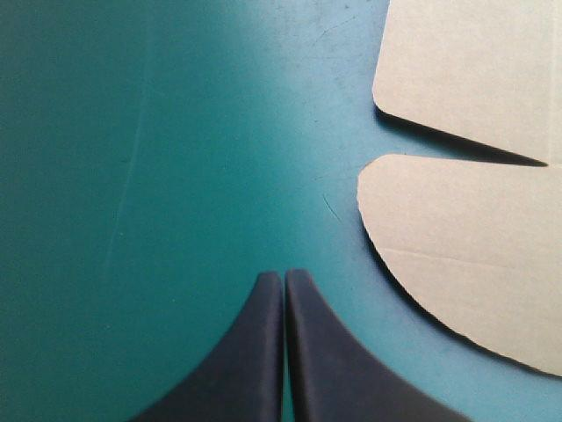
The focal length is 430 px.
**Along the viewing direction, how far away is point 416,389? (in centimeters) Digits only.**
6.5

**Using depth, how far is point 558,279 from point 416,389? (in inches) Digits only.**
7.4

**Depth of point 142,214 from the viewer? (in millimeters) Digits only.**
287

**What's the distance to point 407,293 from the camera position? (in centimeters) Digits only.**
22.7

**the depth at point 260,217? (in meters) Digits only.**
0.265

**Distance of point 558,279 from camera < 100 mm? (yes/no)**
No

